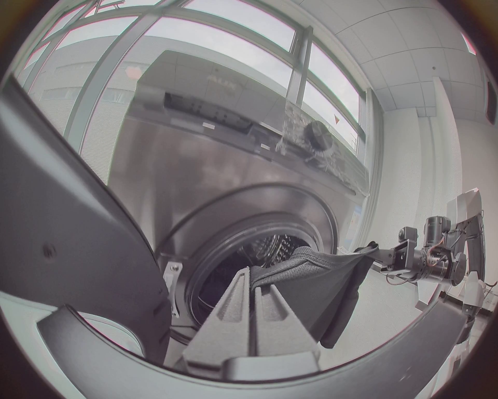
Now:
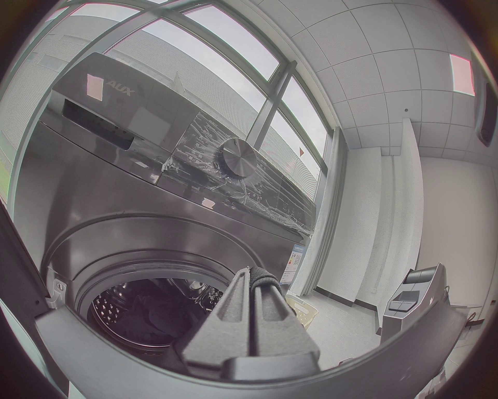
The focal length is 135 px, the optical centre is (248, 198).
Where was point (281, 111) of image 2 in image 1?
[309, 80]
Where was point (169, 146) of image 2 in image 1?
[277, 129]
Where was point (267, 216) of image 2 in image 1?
[339, 180]
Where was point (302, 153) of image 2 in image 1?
[337, 120]
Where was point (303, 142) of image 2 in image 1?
[337, 108]
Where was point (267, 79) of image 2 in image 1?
[287, 49]
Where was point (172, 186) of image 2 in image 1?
[283, 161]
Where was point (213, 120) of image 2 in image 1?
[296, 106]
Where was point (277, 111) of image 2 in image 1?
[306, 81]
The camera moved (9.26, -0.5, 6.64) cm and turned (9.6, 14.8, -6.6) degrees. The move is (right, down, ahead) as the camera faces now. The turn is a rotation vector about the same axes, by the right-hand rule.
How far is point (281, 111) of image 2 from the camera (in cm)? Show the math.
Same point in image 1: (309, 80)
Lens distortion: too large to triangulate
Depth by eye ≈ 129.4 cm
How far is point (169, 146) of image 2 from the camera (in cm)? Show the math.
Same point in image 1: (277, 129)
Lens distortion: too large to triangulate
Depth by eye ≈ 13.1 cm
